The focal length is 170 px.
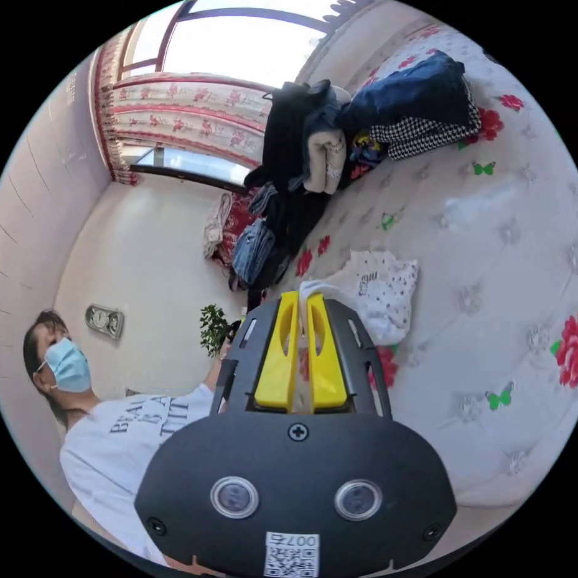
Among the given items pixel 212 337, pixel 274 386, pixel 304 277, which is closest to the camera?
pixel 274 386

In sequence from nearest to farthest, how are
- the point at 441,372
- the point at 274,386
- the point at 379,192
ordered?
1. the point at 274,386
2. the point at 441,372
3. the point at 379,192

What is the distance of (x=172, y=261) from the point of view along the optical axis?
1565 millimetres

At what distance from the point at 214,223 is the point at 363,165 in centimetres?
132.9

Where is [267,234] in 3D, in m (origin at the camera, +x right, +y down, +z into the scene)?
(-0.113, -0.282, 0.881)

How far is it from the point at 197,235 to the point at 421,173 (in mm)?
1946

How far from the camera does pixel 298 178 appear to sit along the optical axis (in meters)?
0.577

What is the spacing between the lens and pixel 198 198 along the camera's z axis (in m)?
1.784

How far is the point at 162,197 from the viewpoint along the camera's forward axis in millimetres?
1627

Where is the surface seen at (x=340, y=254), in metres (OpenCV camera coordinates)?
(0.165, -0.114, 0.550)

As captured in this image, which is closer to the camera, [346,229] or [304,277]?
[346,229]

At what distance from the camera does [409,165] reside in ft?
1.077

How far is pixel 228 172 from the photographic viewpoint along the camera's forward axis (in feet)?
5.028

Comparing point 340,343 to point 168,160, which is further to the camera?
point 168,160

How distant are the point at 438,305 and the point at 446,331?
1.83 inches

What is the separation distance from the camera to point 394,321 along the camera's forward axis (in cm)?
29.7

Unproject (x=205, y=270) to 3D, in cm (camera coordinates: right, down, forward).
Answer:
(-85.5, -18.8, 167.1)

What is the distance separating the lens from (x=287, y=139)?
420 millimetres

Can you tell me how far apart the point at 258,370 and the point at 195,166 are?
217.0 cm

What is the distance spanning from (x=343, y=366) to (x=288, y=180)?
2.223 feet

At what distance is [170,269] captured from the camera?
60.74 inches

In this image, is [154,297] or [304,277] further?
[154,297]

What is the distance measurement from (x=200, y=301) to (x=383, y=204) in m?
1.667
